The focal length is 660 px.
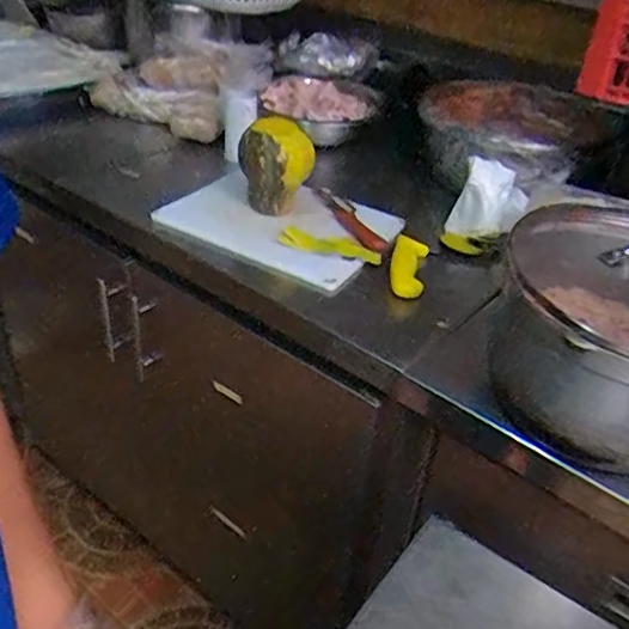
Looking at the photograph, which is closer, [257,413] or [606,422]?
[606,422]

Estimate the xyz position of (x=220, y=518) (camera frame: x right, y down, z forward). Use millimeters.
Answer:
(-131, 284, 923)

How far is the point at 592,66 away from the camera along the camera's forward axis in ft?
2.768

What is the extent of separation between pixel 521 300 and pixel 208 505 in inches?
22.88

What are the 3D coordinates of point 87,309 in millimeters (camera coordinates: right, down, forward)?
(-320, -8, 936)

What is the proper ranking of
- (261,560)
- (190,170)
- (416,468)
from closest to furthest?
(416,468) → (261,560) → (190,170)

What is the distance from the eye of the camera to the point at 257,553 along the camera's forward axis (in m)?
0.911

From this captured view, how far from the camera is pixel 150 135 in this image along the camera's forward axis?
42.17 inches

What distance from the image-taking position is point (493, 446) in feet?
2.023

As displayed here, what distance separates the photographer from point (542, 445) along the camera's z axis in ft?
1.883

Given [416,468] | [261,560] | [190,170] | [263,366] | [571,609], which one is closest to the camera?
[571,609]

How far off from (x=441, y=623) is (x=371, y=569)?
14.39 inches

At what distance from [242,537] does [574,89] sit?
76.9 cm

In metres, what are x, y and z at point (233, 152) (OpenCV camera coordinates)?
(-0.122, -0.246, 1.006)

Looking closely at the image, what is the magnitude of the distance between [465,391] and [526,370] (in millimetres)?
83

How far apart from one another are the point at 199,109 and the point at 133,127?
134 millimetres

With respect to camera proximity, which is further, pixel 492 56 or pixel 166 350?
pixel 492 56

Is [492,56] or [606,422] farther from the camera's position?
[492,56]

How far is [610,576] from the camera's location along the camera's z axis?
0.613m

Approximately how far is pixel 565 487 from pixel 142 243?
22.80 inches

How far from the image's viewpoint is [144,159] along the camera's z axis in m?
1.080

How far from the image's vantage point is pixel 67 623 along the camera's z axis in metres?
0.311

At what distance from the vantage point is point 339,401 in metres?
0.758
